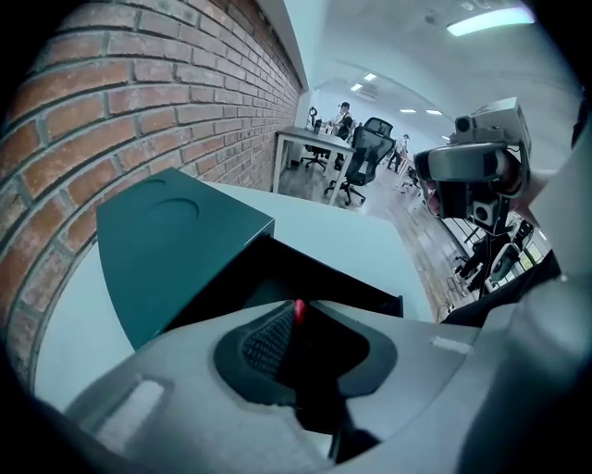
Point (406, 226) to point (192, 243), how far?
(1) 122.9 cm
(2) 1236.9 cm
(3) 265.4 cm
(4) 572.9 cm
(3) 265.4 cm
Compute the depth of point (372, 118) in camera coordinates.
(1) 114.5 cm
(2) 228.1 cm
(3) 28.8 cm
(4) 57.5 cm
(1) 114.5 cm
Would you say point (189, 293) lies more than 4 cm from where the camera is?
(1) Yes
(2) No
(1) Yes
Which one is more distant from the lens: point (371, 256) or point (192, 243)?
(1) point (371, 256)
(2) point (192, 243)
(1) point (371, 256)
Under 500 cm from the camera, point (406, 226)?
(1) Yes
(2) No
(1) Yes
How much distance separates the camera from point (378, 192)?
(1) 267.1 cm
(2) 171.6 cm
(1) 267.1 cm
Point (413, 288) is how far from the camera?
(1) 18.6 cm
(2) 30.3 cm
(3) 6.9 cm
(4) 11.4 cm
(1) 18.6 cm
